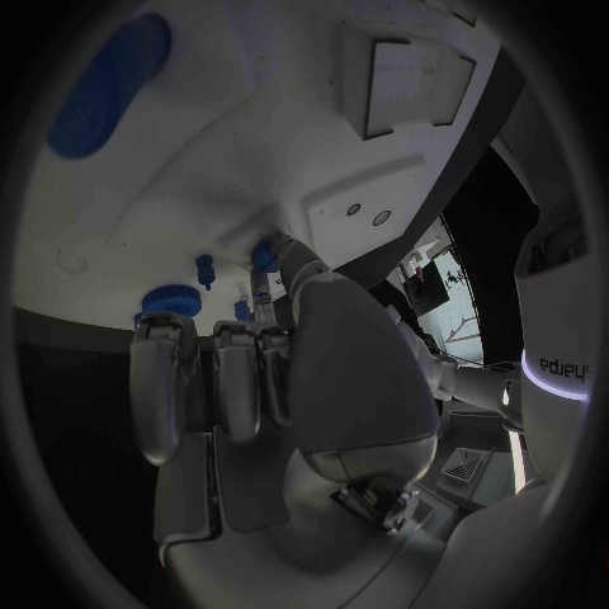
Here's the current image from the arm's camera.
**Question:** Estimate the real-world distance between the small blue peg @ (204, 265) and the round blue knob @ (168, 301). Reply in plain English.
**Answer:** ~49 millimetres

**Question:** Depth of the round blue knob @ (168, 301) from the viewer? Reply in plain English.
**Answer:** Around 126 millimetres.

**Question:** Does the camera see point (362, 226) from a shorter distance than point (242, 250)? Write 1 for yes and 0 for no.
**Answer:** 0

